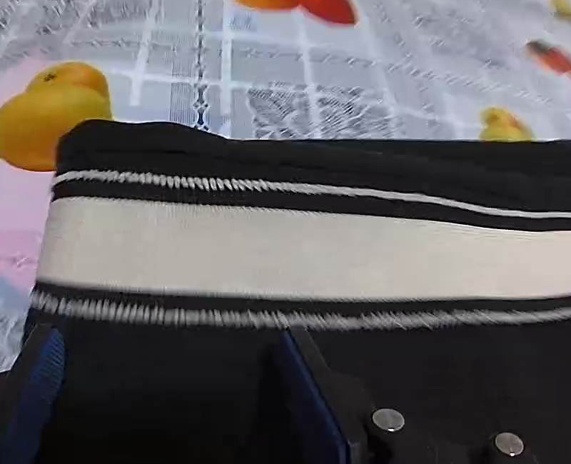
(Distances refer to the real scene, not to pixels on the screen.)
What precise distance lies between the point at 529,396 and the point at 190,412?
4.84 inches

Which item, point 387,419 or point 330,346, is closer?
point 387,419

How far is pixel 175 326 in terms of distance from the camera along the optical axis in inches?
4.83

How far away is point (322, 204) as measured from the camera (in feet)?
0.477

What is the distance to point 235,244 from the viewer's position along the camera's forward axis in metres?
0.135

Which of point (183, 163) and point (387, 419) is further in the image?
point (183, 163)

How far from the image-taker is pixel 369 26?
0.255 meters

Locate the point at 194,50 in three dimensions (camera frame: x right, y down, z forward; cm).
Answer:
(-4.3, -9.3, 20.9)

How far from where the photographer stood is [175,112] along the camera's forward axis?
185 mm

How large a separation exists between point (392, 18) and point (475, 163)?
140 millimetres

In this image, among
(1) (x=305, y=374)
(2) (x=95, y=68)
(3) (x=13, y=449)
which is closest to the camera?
(3) (x=13, y=449)

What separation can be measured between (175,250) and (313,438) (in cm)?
7.0

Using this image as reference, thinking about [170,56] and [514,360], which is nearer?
[514,360]

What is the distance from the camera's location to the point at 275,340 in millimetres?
128

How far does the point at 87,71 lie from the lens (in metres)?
0.188

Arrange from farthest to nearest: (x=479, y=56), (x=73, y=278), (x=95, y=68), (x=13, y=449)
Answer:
(x=479, y=56) → (x=95, y=68) → (x=73, y=278) → (x=13, y=449)

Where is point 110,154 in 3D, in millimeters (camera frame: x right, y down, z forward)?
(-56, -25, 133)

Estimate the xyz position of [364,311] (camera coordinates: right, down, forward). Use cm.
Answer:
(2.6, 2.5, 13.9)

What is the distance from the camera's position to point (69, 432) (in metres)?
0.100

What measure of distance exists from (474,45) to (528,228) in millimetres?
174

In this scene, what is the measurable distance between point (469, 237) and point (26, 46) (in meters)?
0.232

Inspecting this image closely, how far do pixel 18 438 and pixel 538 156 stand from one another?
0.239 m

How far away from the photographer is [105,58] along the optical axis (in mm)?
194
